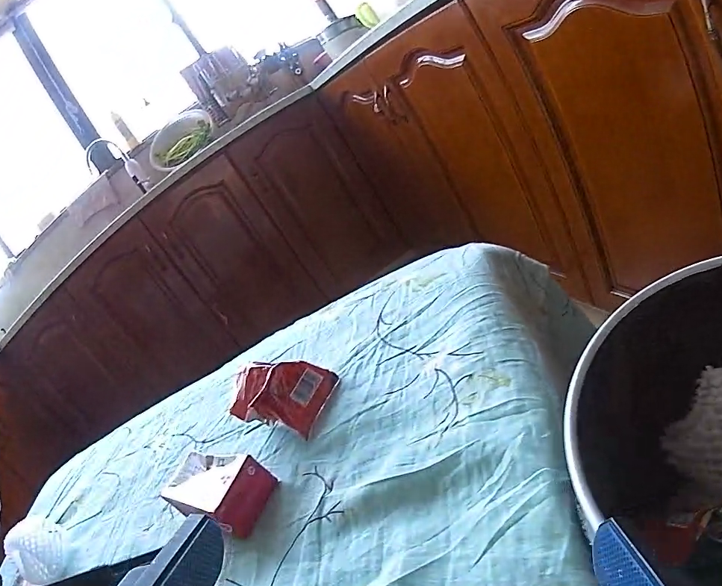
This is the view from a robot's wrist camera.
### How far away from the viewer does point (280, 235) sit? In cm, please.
151.8 cm.

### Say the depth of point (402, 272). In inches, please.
17.2 in.

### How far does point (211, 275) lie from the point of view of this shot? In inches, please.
57.8 in.

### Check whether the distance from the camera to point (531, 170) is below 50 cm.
Nope.

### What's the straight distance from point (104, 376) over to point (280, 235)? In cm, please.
77.0 cm.

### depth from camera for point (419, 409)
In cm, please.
26.1 cm.

